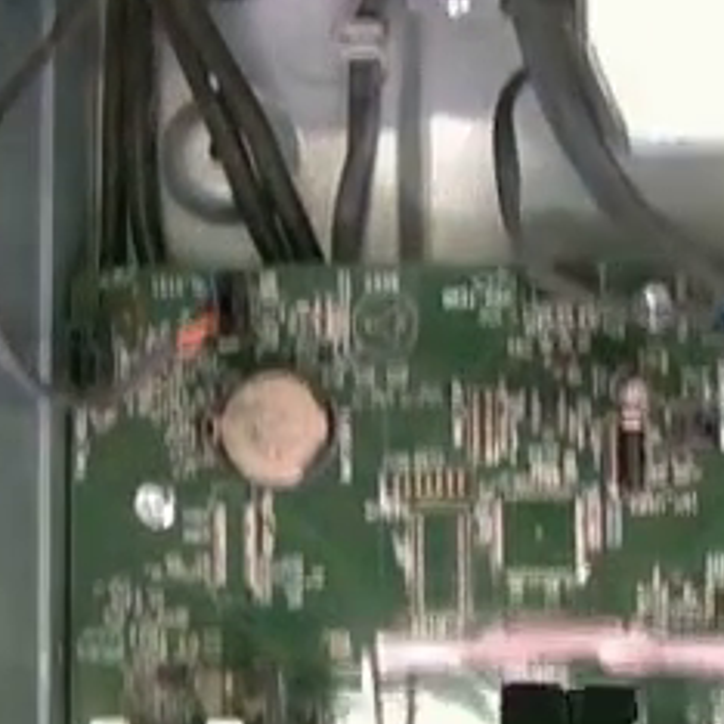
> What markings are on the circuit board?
It has small white printed markings, including a circle near the top edge.
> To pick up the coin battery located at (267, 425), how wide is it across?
2.1cm
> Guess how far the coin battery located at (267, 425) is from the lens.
22.6cm
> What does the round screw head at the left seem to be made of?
It seems to be made of shiny metal.
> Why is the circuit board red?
It isn't red; it's green.
